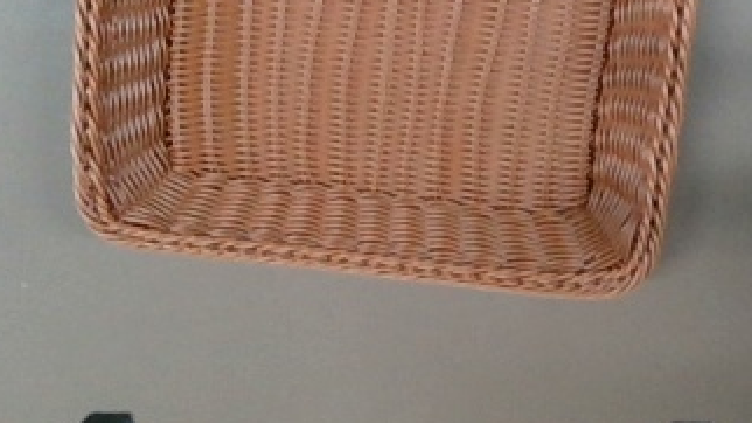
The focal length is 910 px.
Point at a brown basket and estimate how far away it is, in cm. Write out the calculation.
Position in the image: (388, 59)
Endpoints: (77, 23), (682, 91)
Apparent span = sqrt((682 - 77)^2 + (91 - 23)^2) = 609 px
True span: about 34.3 cm
Depth = focal length * true span / apparent span = 910 * 34.3 / 609 = 51.3 cm
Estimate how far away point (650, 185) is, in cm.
52.6
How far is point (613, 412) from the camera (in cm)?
61.0
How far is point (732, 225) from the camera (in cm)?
59.0
